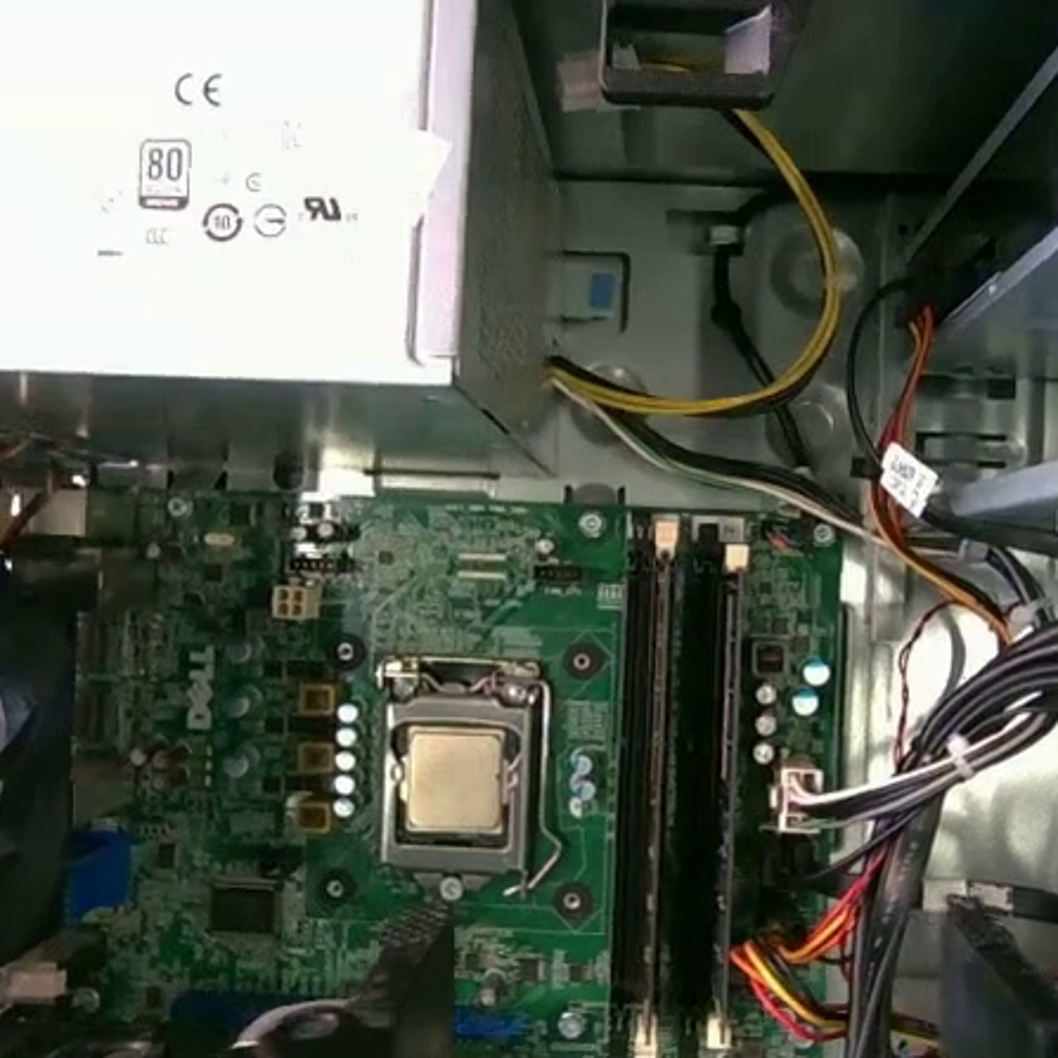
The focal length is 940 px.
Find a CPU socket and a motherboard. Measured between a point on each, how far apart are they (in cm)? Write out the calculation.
CPU socket: pixel (467, 723), depth ~ 29.0 cm
Motherboard: pixel (519, 718), depth ~ 29.0 cm
Difference across the image ~ 1.6 cm
Depth difference = 29.0 - 29.0 = 0.0 cm
Distance = sqrt(difference across the image**2 + depth difference**2) = sqrt(1.6**2 + 0.0**2) = 1.6 cm
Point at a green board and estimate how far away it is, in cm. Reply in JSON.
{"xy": [200, 687], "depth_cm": 29.6}
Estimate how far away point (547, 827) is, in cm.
29.3
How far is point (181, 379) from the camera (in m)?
0.161
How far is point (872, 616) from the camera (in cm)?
30.3
